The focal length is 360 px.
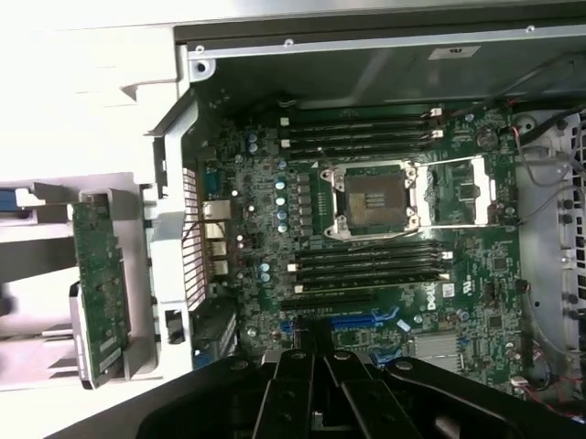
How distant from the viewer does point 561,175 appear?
0.365 metres

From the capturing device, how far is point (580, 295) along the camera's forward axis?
0.361 meters

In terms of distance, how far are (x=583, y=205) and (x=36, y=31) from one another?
1.877 feet

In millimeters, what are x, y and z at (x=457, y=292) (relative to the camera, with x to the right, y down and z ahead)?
(164, 68, 355)

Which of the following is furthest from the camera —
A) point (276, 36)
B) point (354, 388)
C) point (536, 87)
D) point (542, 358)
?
point (542, 358)

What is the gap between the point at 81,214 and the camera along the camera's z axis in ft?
0.945

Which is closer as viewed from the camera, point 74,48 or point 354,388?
point 354,388

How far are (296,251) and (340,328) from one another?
0.088 metres

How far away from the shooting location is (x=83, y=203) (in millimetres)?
291

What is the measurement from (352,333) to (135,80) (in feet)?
0.935

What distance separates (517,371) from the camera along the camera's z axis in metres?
0.358

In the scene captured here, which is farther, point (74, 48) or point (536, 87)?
point (74, 48)

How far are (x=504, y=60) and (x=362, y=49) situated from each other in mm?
125

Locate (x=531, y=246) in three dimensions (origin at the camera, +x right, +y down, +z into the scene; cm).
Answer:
(24.9, 2.3, 37.1)

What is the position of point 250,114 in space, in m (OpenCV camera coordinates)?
(-0.040, -0.104, 0.342)

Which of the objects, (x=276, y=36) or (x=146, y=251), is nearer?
(x=276, y=36)

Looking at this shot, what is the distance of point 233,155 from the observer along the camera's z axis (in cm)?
34.8

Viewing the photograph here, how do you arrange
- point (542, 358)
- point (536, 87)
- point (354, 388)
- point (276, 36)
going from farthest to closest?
point (542, 358), point (536, 87), point (276, 36), point (354, 388)

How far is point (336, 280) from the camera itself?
0.348 m

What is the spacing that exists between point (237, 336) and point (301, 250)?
10.4 centimetres

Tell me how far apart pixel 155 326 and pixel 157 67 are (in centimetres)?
26.4

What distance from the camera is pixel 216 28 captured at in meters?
0.197

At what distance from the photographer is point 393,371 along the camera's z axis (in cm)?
10.0
